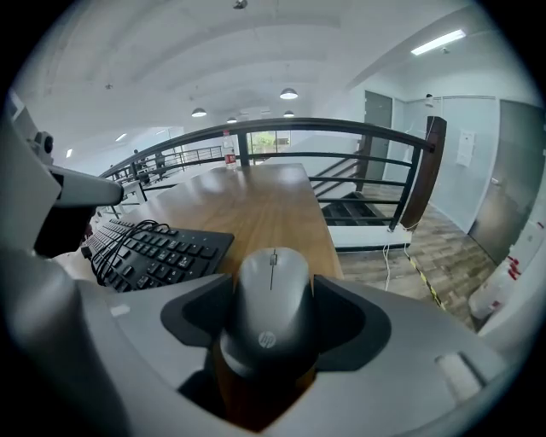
Operator: Is point (322, 107) nearer to the camera than the grey mouse at (270, 321), or the other way round?
Robot: the grey mouse at (270, 321)
Operator: Is point (299, 110) nearer to the camera than point (285, 327), or the other way round?
Robot: point (285, 327)
Operator: Is point (267, 206) nearer to the camera than point (236, 251), or the other way round?
Robot: point (236, 251)
Operator: Is point (181, 195) nearer to the camera than point (222, 267), or the other way round?
Robot: point (222, 267)
